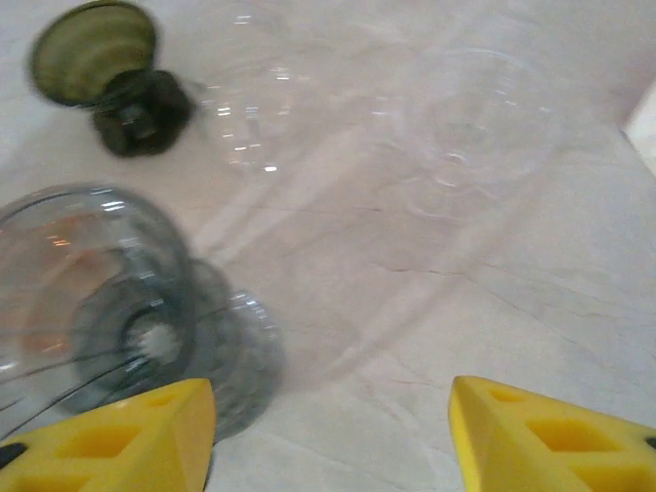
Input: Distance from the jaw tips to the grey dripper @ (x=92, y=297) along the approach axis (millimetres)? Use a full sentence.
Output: Along where the gripper points, the separation between its tips and the grey dripper @ (x=92, y=297) is 89 millimetres.
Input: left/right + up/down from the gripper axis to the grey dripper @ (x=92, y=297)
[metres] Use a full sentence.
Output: The in-plane displacement from the gripper axis to the grey dripper @ (x=92, y=297) amounts to 0.109 metres to the left and 0.031 metres down.
